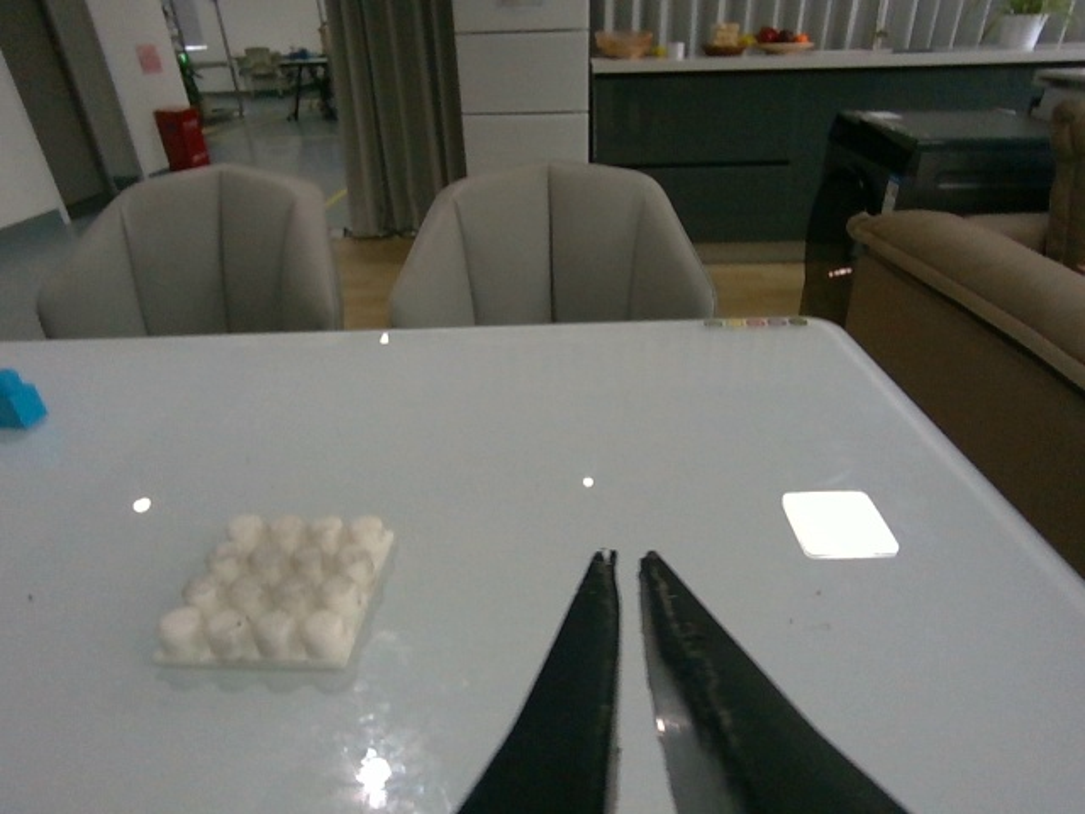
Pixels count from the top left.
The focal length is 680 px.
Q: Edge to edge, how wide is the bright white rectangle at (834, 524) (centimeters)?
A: A grasp on the bright white rectangle at (834, 524) requires a jaw opening of about 8 cm.
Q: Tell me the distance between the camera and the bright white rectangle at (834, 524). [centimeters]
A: From the viewpoint of this photo, the bright white rectangle at (834, 524) is 55 cm away.
